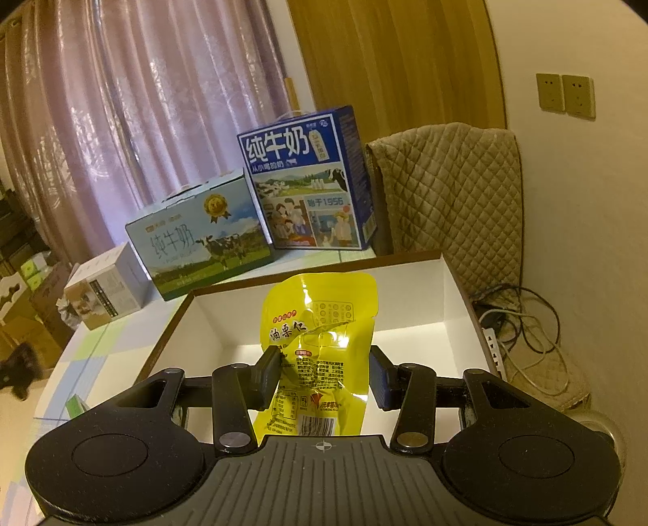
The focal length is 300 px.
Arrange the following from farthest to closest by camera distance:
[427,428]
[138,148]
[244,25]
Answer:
[138,148], [244,25], [427,428]

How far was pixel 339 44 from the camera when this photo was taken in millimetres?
511

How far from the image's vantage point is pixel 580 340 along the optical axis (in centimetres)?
55.4

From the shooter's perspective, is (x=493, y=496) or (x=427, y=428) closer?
(x=493, y=496)

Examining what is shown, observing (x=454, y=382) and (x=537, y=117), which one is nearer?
(x=454, y=382)

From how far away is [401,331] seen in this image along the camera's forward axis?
0.404m

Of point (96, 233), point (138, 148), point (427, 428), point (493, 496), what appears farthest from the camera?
point (96, 233)

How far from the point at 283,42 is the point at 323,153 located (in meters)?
1.045

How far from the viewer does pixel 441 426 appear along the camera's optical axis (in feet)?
0.817

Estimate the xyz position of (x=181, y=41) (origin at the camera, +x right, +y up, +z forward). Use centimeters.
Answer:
(-69.4, 117.5, 101.4)

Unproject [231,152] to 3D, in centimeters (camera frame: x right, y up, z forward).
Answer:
(-46.0, 64.6, 138.3)

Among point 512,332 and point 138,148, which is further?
point 138,148

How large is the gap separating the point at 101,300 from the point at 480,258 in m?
0.982

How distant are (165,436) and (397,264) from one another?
32.7 centimetres

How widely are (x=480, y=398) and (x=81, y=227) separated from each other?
2.037m

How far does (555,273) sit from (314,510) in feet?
2.810

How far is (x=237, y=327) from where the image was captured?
1.430ft

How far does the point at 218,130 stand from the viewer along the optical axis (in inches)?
51.65

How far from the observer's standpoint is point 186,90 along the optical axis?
1.162 metres

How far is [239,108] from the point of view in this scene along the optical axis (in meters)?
1.252

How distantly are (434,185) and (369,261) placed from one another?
40.6 centimetres

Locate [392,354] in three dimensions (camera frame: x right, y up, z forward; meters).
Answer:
(0.090, -0.096, 0.379)

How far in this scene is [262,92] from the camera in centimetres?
120.0
